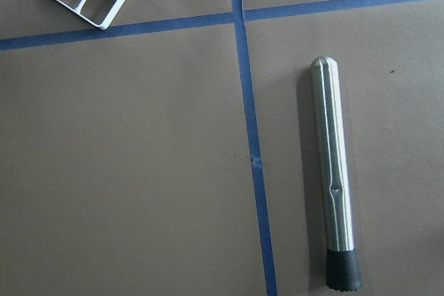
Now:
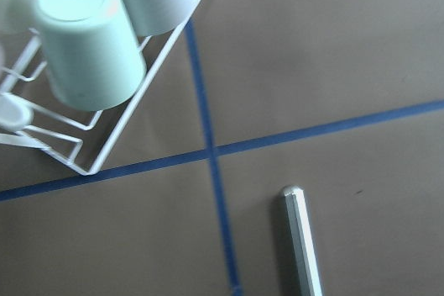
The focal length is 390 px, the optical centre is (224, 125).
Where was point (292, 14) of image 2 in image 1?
out of view
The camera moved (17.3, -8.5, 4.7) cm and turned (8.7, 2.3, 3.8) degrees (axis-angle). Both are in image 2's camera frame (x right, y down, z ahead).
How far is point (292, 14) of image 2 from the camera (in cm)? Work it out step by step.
Same point in image 1: out of view, so can't triangulate
Estimated depth ≈ 35.6 cm
